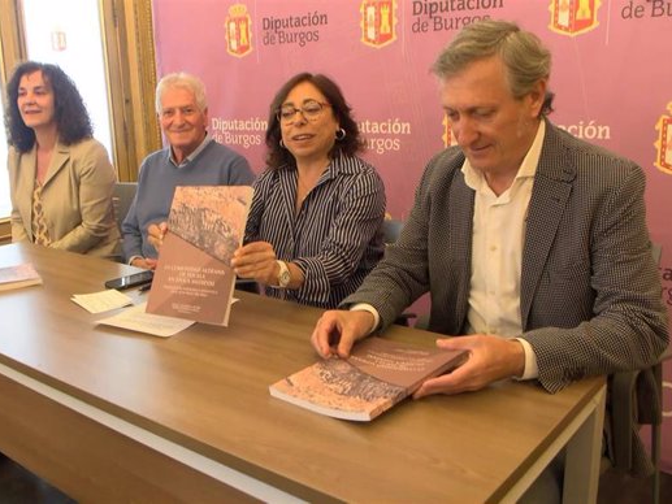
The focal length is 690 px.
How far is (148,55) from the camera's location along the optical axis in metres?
4.20

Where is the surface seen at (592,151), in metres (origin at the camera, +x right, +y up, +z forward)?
(0.57, 0.23, 1.58)

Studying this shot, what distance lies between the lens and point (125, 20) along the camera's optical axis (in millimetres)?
4283

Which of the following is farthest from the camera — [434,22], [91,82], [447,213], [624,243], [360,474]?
[91,82]

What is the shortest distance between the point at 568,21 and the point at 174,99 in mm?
1494

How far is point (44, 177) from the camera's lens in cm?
305

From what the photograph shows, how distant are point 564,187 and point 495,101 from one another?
0.82 feet

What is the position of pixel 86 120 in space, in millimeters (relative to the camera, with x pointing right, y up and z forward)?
(-1134, 600, 3094)

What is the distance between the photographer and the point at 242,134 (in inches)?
142

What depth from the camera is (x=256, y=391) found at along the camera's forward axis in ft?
4.43

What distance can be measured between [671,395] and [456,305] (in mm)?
1259

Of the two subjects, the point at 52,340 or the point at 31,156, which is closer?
the point at 52,340

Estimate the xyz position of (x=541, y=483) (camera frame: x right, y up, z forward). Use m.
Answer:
(0.42, -0.48, 1.46)

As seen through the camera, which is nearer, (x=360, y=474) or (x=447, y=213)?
(x=360, y=474)

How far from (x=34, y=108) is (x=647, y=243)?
2557 millimetres

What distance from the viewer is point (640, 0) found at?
2.35 metres

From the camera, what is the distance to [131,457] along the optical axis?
5.20 feet

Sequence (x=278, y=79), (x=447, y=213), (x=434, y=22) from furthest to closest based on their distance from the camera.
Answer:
(x=278, y=79)
(x=434, y=22)
(x=447, y=213)

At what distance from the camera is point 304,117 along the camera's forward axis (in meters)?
2.18

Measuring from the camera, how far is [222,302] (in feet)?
5.54

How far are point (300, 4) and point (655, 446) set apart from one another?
2343mm

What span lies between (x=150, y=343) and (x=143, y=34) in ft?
9.98

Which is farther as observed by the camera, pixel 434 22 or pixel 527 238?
pixel 434 22
